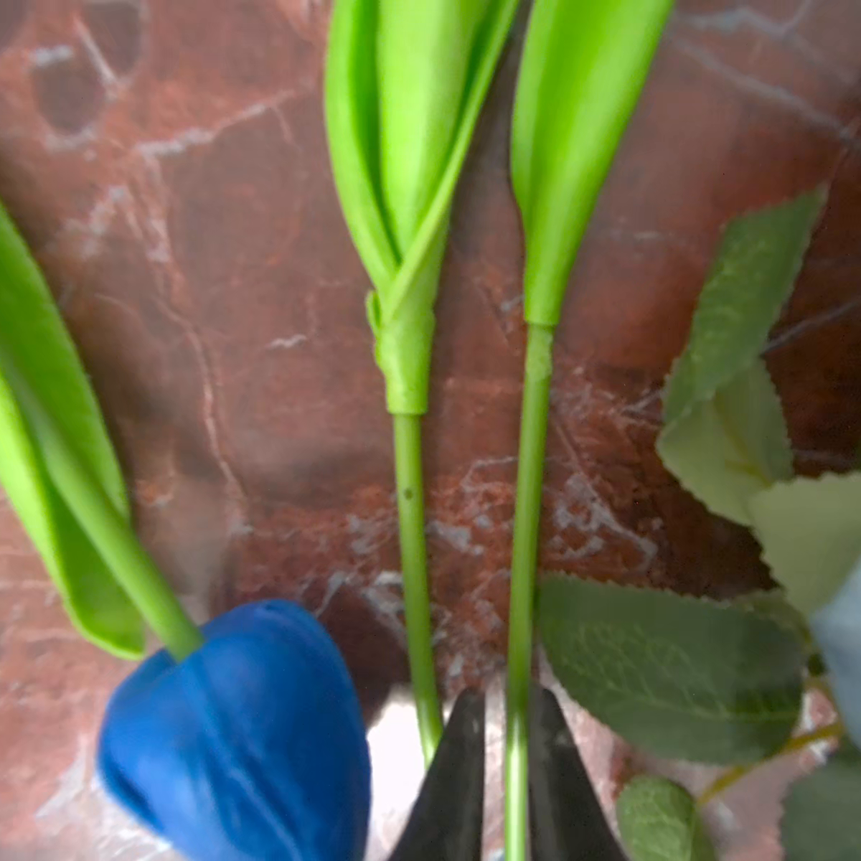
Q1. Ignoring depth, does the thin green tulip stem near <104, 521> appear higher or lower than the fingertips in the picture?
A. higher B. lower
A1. A.

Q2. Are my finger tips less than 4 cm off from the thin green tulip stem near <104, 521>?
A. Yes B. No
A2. B.

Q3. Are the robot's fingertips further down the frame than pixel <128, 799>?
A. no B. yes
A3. A.

